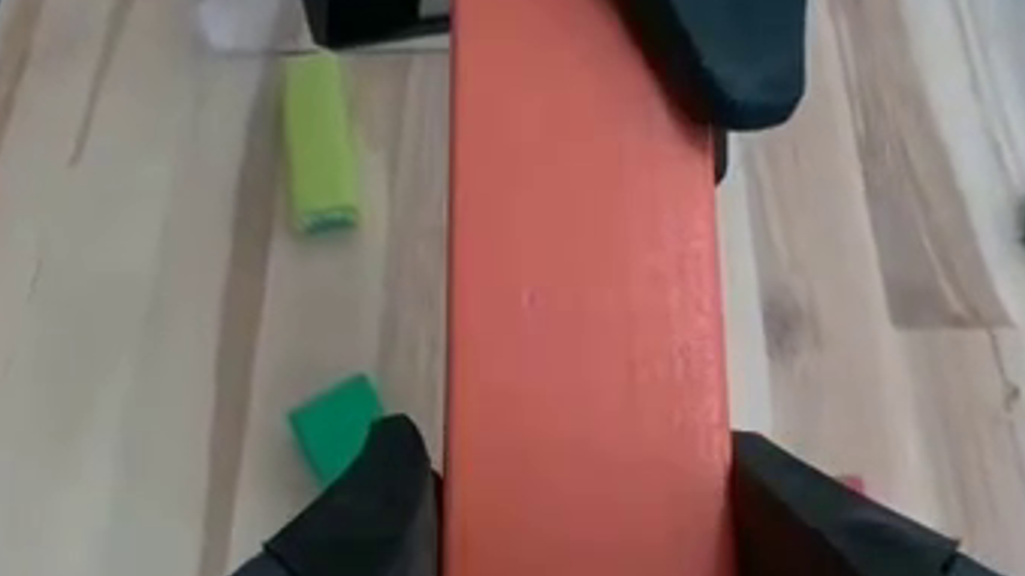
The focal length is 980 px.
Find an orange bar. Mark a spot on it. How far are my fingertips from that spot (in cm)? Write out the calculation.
Where the fingertips would meet: pixel (584, 468), depth ≈ 10.9 cm
Orange bar: pixel (589, 541), depth ≈ 9.6 cm
Forward = object depth − fingertip depth = 9.6 − 10.9 = -1.3 cm
Right of the fingertips ≈ -0.1 cm
Down from the fingertips ≈ 0.5 cm
Straight-line distance = √(forward² + right² + down²) = √((-1.3)² + (-0.1)² + 0.5²) = 1.4 cm
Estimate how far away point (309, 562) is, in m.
0.074
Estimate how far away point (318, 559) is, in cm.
7.5
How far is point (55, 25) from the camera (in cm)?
42.6
